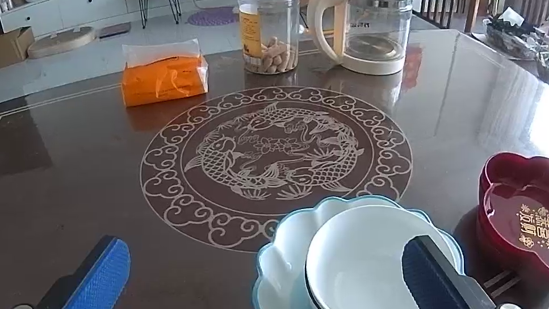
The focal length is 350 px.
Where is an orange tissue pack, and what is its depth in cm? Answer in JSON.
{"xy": [172, 69], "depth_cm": 56.9}
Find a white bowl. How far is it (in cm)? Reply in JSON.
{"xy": [361, 297], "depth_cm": 23.7}
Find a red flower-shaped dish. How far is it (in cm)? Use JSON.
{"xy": [537, 221], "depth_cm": 30.2}
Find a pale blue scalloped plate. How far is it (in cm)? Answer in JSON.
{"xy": [282, 303], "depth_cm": 26.1}
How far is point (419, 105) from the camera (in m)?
0.55
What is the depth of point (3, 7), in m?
2.25
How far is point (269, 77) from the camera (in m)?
0.64
